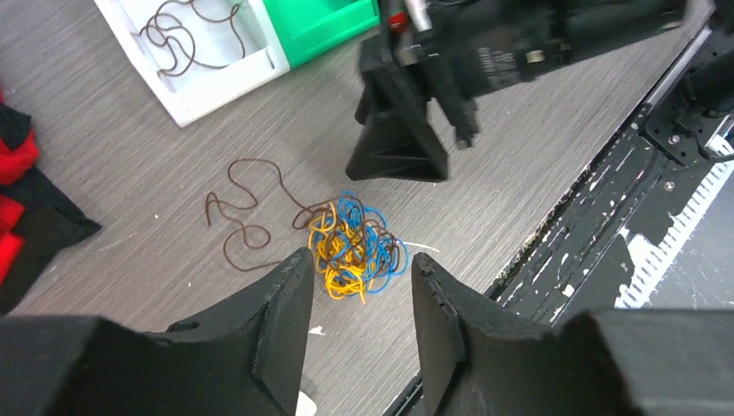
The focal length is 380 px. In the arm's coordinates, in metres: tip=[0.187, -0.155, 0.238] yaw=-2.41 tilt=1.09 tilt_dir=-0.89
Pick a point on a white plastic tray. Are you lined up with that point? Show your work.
White plastic tray: at (192, 94)
Spot straight below the gripper: (340, 276)
Gap right in the image ≈ -0.139 m
Gap up in the image ≈ 0.161 m
Image right, in the arm's axes = (cos(yaw), sin(yaw)) = (cos(-2.41), sin(-2.41)) = (-0.744, -0.668)
Image up, in the arm's axes = (-sin(yaw), cos(yaw)) = (0.668, -0.744)
Move = gap right * image right + gap up * image up = -0.139 * (-0.744, -0.668) + 0.161 * (0.668, -0.744) = (0.211, -0.027) m
New position = tip + move = (0.187, -0.155) + (0.211, -0.027) = (0.398, -0.182) m
Length of the move = sqrt(0.211^2 + (-0.027)^2) = 0.213 m
Lined up (within 0.02 m)? 0.213 >= 0.02, so no
